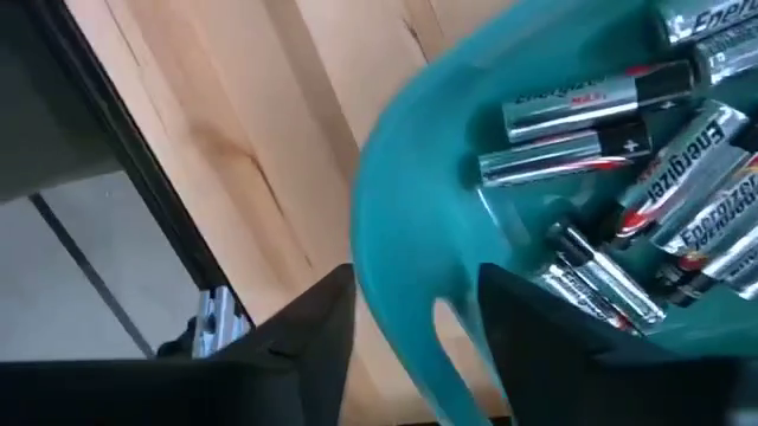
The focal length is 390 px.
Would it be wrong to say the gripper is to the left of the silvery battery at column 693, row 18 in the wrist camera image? no
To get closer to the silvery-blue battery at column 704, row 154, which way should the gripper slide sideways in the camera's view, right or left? right
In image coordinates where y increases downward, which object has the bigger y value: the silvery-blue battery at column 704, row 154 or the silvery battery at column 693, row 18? the silvery-blue battery
